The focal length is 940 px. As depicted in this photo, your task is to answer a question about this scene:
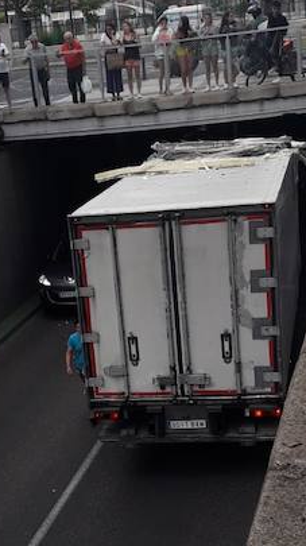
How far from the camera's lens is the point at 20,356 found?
64.2 ft

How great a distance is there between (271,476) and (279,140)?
1263 centimetres

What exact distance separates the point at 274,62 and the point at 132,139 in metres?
5.68

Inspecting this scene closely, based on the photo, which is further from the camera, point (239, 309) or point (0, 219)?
point (0, 219)

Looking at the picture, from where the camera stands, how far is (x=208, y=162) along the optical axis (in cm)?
1500

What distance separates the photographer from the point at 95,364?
12.5 metres

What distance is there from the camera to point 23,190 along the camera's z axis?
81.0 feet

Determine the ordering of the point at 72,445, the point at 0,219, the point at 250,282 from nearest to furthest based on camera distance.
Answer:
the point at 250,282 → the point at 72,445 → the point at 0,219

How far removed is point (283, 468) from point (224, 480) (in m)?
8.26

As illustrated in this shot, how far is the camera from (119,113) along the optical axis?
923 inches

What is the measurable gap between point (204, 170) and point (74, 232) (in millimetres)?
3050

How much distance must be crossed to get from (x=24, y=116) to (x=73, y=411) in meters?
10.1

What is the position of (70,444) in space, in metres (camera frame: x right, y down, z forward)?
(-1.26, 2.63, 14.32)

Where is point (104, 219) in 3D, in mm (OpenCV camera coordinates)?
(-618, -680, 12066)

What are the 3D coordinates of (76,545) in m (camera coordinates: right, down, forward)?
(-0.92, 3.28, 11.12)

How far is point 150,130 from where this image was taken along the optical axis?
2389 cm

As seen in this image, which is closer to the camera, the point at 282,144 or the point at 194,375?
the point at 194,375

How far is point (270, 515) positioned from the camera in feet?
13.1

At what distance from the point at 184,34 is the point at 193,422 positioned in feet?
47.4

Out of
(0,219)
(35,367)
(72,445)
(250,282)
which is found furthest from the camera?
(0,219)

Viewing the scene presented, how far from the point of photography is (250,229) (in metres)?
11.7

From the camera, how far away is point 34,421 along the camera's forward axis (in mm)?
15455
